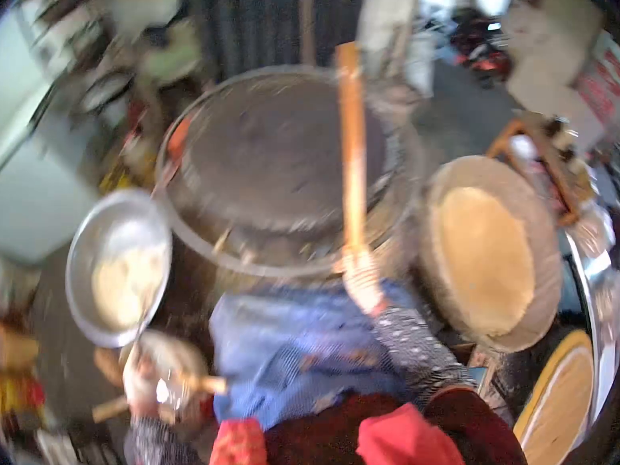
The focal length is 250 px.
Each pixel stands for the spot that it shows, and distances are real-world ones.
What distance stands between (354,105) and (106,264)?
37.82 inches

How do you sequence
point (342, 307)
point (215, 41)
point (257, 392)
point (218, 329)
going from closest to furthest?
point (257, 392) < point (218, 329) < point (342, 307) < point (215, 41)

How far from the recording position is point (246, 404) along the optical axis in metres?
0.402

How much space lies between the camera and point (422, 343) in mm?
363

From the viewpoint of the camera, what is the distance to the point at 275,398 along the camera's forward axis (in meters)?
0.396

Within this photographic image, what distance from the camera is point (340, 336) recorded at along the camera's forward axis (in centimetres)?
54.5

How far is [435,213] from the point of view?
2.120 feet

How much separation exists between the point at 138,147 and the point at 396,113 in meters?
1.398

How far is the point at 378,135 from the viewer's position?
710 mm

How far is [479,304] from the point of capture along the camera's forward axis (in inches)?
22.59

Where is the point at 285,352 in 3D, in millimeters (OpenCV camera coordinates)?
(-54, 264, 494)

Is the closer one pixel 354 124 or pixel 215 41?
pixel 354 124

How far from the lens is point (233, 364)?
46.7 cm

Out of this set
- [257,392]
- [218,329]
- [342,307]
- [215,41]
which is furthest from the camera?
[215,41]

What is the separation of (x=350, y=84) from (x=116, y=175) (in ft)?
3.942

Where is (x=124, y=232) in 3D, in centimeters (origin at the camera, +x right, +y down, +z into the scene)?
(-68.2, 0.0, 71.3)

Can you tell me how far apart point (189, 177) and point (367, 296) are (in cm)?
52.5

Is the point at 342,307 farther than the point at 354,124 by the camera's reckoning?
Yes

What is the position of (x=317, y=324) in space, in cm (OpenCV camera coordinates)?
(1.8, 22.1, 56.3)

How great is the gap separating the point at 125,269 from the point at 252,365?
0.591 metres

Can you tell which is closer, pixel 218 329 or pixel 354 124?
pixel 354 124

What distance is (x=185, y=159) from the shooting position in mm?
618

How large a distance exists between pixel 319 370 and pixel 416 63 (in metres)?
1.762
